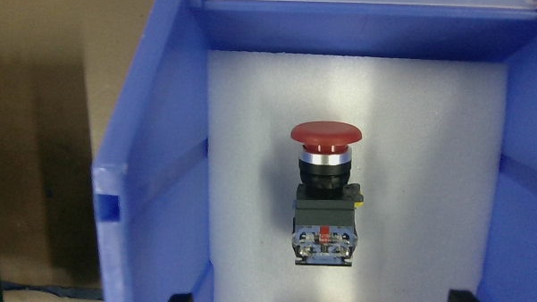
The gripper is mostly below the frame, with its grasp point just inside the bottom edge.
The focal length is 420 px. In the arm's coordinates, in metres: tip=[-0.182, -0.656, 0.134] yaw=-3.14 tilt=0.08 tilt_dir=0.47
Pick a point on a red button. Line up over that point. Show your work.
Red button: at (326, 138)
Spot straight below the gripper: (318, 241)
Gap right in the image ≈ 0.005 m
Gap up in the image ≈ 0.056 m
Image right, in the arm's axes = (cos(yaw), sin(yaw)) = (cos(-3.14), sin(-3.14)) = (-1.000, -0.002)
Image up, in the arm's axes = (-sin(yaw), cos(yaw)) = (0.002, -1.000)
Move = gap right × image right + gap up × image up = 0.005 × (-1.000, -0.002) + 0.056 × (0.002, -1.000) = (-0.005, -0.056) m
New position = tip + move = (-0.182, -0.656) + (-0.005, -0.056) = (-0.187, -0.712) m
Distance to move = √((-0.005)² + (-0.056)²) = 0.056 m
Lined up to begin with (within 0.02 m)? 0.056 ≥ 0.02, so no
